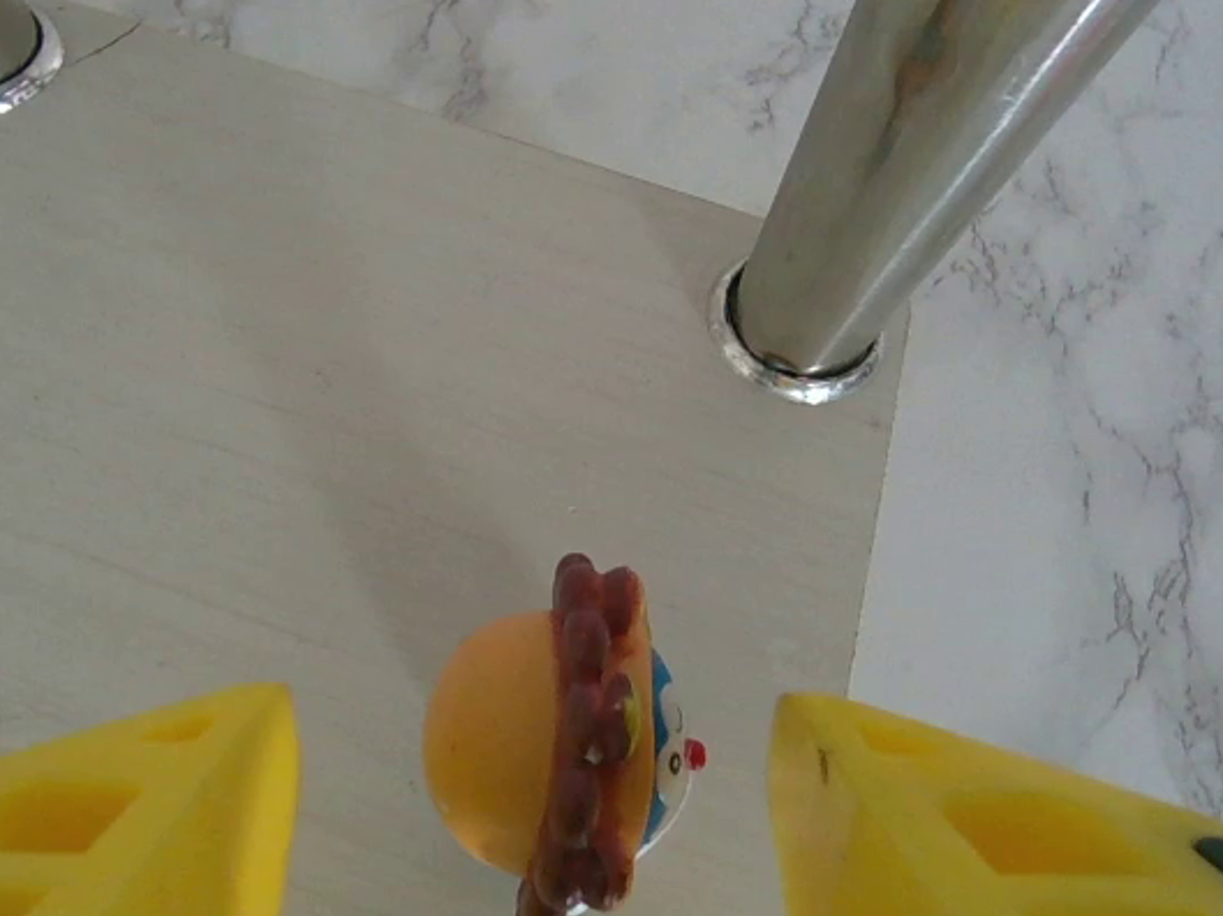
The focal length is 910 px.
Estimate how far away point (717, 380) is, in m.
0.152
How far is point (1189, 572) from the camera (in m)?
0.217
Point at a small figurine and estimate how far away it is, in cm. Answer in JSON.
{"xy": [560, 755], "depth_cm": 7.8}
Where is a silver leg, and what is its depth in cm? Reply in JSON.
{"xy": [990, 8], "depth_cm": 9.3}
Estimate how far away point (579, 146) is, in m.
0.259
